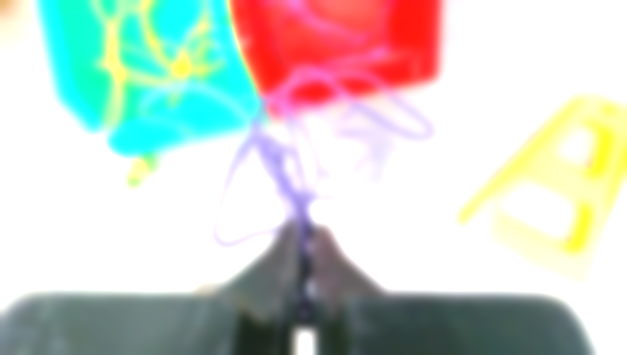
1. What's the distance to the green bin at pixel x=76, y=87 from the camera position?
250 mm.
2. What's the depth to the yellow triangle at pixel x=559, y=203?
286 mm.
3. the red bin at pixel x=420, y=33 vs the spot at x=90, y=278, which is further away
The spot at x=90, y=278.
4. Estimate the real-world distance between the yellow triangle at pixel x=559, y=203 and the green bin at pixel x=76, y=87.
348 mm.
